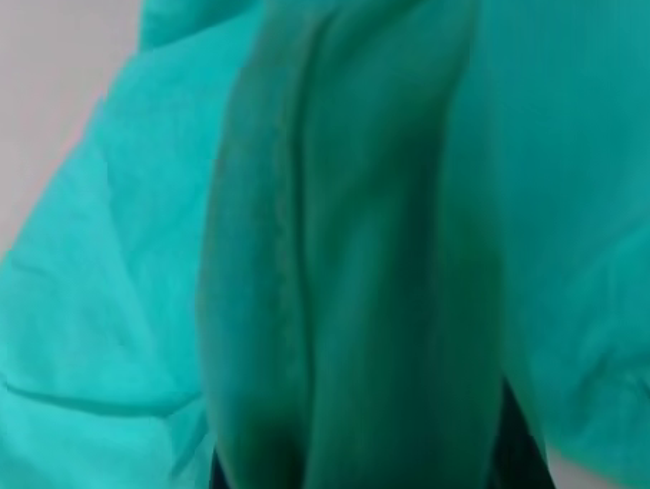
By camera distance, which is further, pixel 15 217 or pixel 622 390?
pixel 15 217

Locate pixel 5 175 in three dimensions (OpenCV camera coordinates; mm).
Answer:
(-124, -27, 207)

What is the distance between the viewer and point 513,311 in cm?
11.9

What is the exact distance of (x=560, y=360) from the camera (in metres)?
0.118

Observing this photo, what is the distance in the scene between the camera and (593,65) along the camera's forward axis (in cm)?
12.9

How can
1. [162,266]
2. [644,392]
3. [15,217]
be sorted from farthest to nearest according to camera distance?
[15,217], [162,266], [644,392]

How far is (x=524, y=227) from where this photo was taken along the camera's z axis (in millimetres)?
123

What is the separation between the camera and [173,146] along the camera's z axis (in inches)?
5.68

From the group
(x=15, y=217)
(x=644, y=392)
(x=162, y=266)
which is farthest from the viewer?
(x=15, y=217)

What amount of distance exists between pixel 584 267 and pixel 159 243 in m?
0.100

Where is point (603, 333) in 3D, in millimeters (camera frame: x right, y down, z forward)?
(56, 18, 117)

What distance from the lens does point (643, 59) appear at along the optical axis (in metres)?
0.129

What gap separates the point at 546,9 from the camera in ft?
0.430

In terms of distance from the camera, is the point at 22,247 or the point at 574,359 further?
the point at 22,247

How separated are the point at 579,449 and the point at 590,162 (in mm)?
60

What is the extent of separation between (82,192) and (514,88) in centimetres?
11.6

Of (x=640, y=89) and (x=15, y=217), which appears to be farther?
(x=15, y=217)

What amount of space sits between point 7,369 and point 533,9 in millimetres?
163

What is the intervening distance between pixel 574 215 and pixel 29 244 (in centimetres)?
14.4

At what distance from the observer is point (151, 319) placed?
0.141 metres

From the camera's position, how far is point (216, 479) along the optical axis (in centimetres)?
6.9

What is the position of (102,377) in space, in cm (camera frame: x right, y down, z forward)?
(-5.8, 3.5, 14.3)

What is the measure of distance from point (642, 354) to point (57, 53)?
219mm
